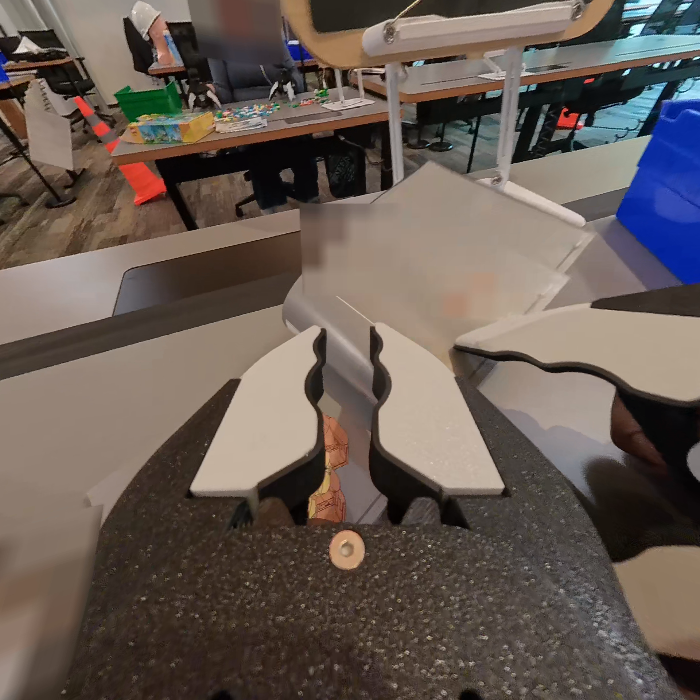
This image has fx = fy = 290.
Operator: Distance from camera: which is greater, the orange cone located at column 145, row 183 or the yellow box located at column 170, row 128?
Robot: The orange cone is the more distant one.
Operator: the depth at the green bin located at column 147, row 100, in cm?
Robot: Its depth is about 128.8 centimetres.
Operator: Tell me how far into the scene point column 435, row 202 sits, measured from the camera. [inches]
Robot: Looks like 8.1 inches.
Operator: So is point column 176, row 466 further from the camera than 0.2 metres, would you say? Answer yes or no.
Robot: no
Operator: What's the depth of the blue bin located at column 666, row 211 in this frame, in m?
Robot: Around 0.270 metres.
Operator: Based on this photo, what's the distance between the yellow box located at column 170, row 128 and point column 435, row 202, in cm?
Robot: It comes to 139.7 centimetres.
